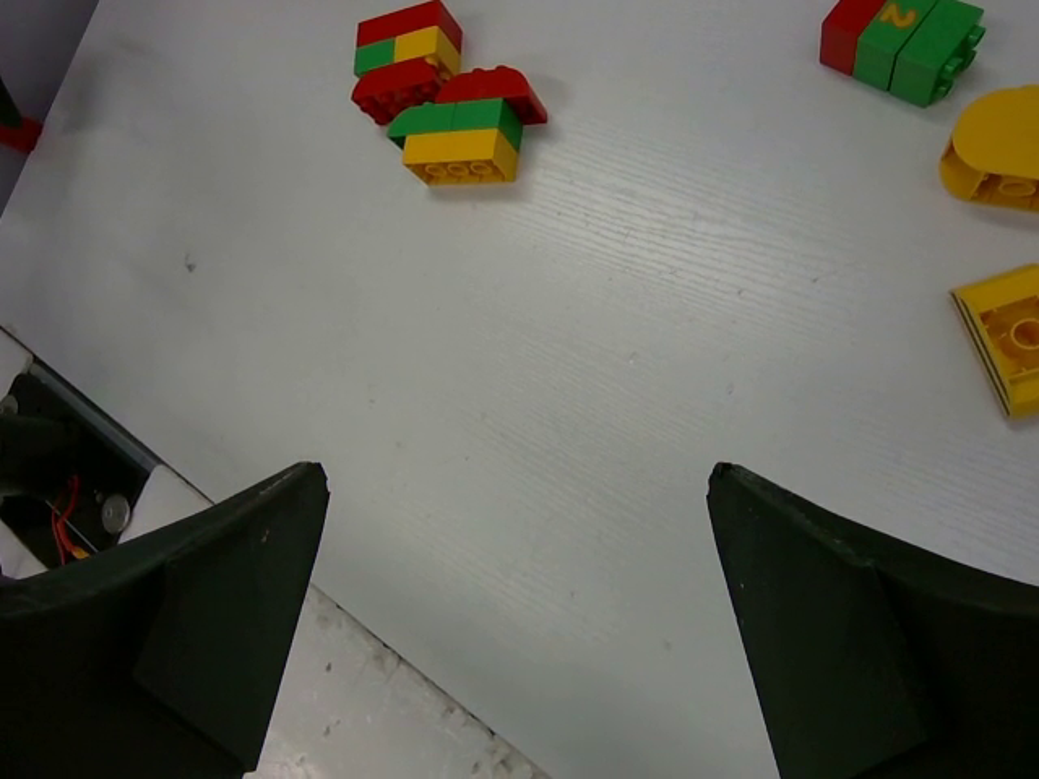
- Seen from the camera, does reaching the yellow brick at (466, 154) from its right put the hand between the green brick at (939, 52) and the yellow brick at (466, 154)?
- yes
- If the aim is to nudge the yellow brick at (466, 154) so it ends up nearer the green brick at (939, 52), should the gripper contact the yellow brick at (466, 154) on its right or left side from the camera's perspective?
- left
